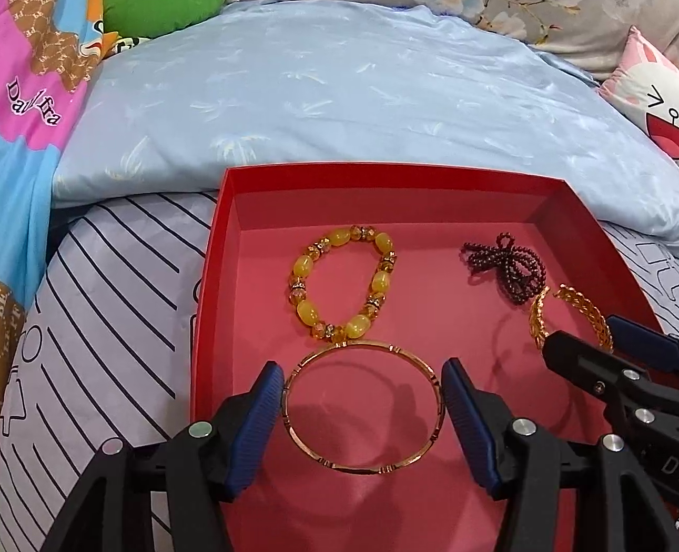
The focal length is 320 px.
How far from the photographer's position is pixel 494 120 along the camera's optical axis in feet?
0.906

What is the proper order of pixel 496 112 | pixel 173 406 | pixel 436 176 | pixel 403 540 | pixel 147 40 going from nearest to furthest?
pixel 403 540, pixel 173 406, pixel 436 176, pixel 496 112, pixel 147 40

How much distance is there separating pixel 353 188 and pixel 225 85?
19.7 centimetres

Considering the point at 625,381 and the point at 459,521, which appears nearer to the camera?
the point at 625,381

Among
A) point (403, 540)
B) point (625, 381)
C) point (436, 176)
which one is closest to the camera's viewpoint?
point (625, 381)

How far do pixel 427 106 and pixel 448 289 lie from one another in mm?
191

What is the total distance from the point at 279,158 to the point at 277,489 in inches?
7.34

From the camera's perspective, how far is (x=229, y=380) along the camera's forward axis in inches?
5.44

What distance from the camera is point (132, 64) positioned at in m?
0.334

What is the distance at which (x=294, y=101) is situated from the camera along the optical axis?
0.247 metres

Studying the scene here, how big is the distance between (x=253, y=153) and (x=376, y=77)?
0.645 feet

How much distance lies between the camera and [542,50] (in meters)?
0.679

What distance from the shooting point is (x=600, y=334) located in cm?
14.1

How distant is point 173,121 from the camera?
21.5 centimetres

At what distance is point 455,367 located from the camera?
0.105 meters

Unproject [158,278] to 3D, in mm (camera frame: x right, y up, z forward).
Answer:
(-111, -1, 176)

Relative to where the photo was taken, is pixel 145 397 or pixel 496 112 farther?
pixel 496 112

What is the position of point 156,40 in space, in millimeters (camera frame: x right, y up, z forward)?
(-381, 477, 448)

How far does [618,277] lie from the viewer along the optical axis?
0.152 meters

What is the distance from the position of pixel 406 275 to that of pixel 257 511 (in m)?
0.150

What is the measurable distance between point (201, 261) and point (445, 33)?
76.7 cm

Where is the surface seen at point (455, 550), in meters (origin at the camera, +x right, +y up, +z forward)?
(0.049, -0.122, 0.098)

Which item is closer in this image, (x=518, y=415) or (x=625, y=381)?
(x=625, y=381)
